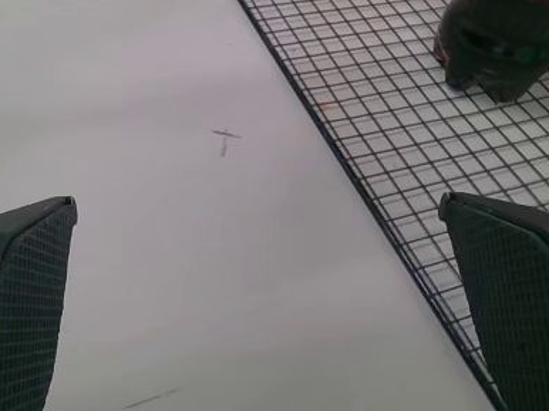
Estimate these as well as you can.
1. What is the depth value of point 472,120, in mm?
309 mm
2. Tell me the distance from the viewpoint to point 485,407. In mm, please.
214 mm
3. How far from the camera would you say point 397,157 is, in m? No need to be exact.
0.28 m
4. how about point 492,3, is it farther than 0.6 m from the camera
No
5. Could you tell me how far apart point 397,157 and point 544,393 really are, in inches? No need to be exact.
8 in
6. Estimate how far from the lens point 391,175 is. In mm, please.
274 mm
